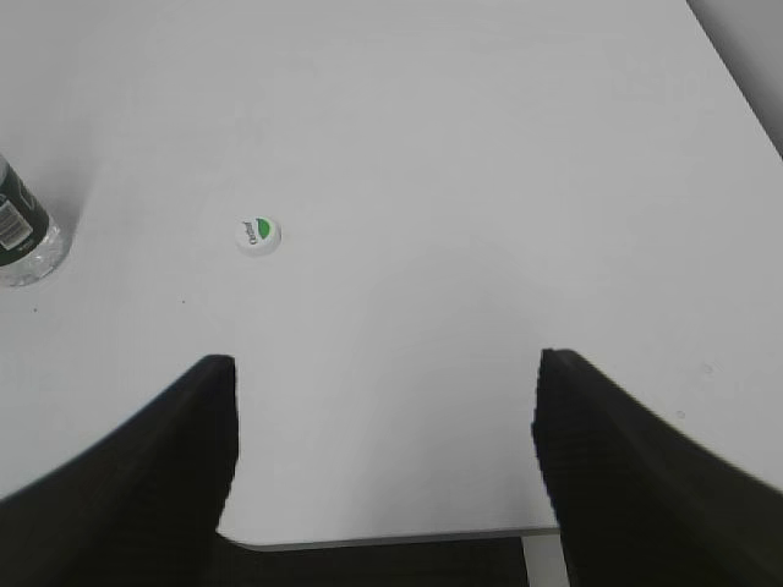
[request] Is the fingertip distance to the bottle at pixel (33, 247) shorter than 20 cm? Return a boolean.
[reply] False
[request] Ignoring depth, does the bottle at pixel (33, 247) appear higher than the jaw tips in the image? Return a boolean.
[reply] True
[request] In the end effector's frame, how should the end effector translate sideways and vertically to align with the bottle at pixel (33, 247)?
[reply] Left 22.8 cm and down 7.7 cm
